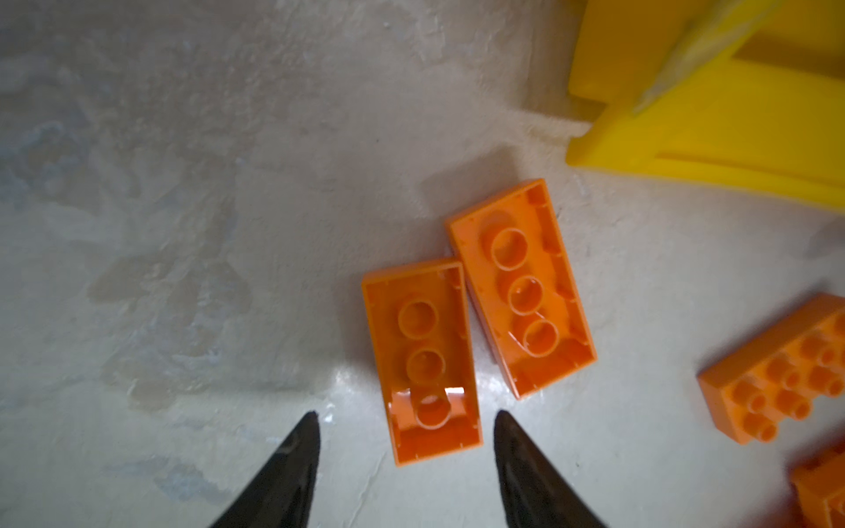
true length of the orange brick at pixel (506, 235): 65 mm.
the orange brick at pixel (506, 235) grip opening: 34 mm.
greater camera distance (the orange brick at pixel (506, 235), the yellow bin): The orange brick.
